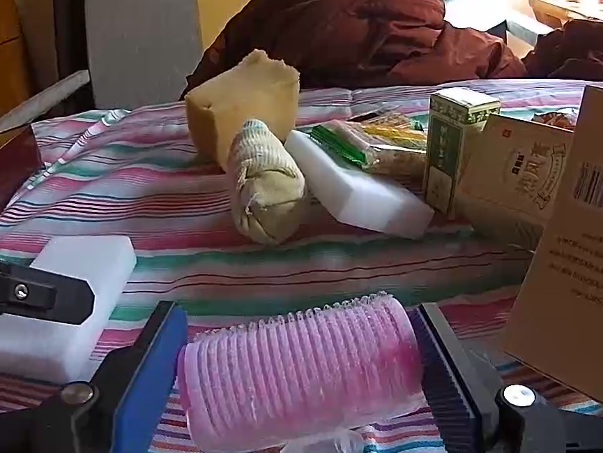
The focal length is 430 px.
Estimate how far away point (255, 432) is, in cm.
9.6
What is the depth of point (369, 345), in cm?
10.4
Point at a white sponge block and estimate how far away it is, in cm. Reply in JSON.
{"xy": [28, 347], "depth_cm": 16.3}
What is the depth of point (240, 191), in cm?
22.3
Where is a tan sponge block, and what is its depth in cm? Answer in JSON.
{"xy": [261, 86], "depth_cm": 32.3}
